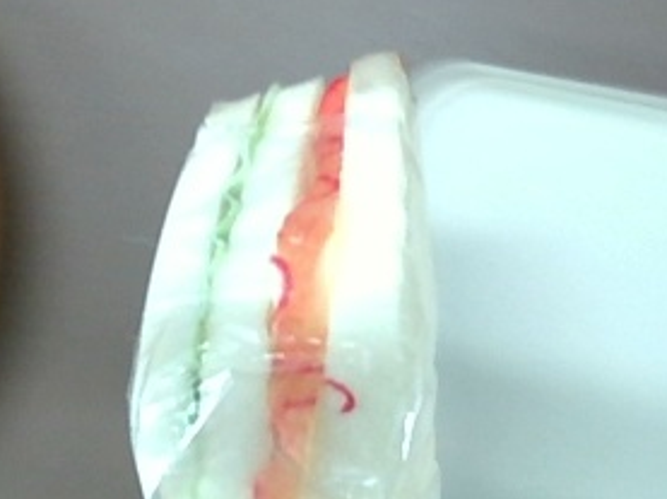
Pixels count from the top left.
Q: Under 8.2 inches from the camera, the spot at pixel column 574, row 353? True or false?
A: False
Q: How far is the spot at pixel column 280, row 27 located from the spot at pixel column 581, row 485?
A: 9.1 inches
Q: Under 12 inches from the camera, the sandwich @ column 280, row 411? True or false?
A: True
